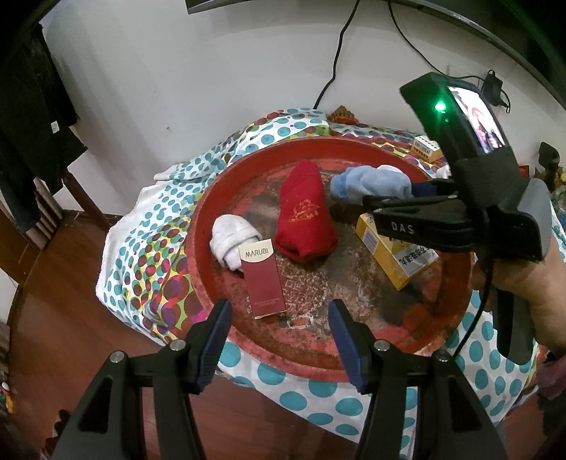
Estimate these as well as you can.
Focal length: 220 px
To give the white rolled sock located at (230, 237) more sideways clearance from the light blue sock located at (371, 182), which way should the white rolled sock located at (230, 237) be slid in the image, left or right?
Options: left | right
left
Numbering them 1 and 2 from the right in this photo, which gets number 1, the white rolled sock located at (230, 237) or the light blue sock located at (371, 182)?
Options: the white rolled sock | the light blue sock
the light blue sock
